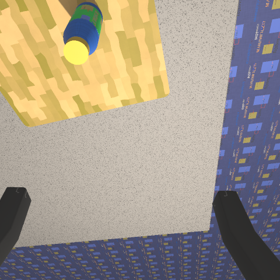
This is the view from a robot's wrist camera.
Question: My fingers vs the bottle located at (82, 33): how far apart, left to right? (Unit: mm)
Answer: Around 54 mm left.

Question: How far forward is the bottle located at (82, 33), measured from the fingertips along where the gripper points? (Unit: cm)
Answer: Roughly 23.8 cm.

